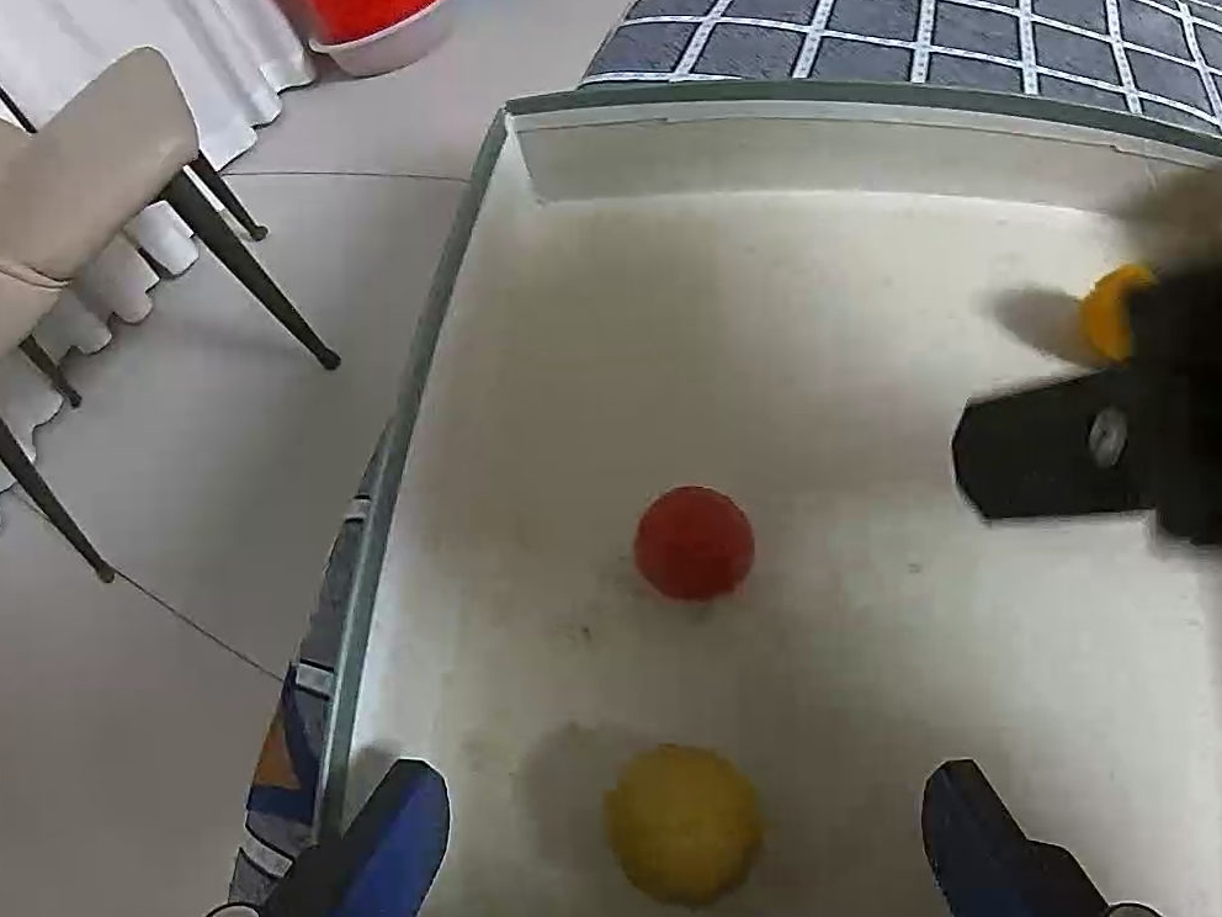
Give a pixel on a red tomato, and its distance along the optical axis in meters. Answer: column 692, row 542, 0.132 m
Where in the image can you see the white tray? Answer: column 419, row 417
